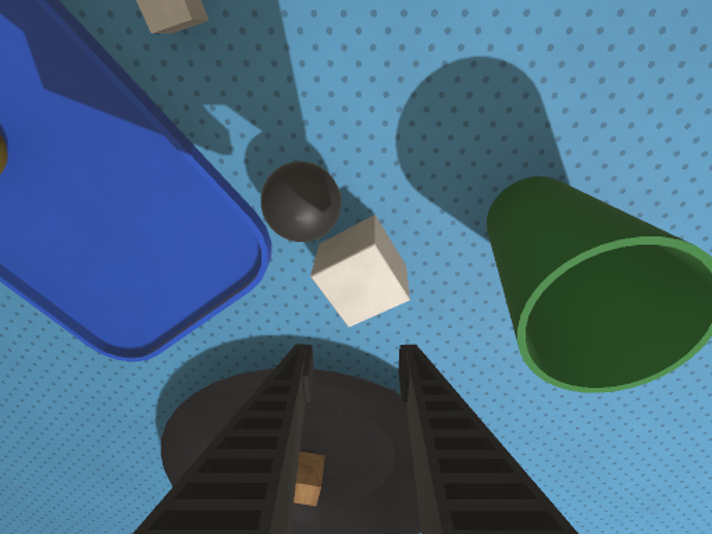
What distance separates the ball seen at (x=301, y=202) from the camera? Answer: The depth is 19.6 centimeters.
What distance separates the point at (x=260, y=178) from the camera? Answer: The depth is 23.4 centimeters.
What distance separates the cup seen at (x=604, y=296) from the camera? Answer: The depth is 19.9 centimeters.
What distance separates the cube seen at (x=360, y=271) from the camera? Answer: The depth is 21.5 centimeters.
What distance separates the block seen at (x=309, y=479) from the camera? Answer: The depth is 33.1 centimeters.
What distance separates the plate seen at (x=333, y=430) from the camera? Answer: The depth is 33.5 centimeters.
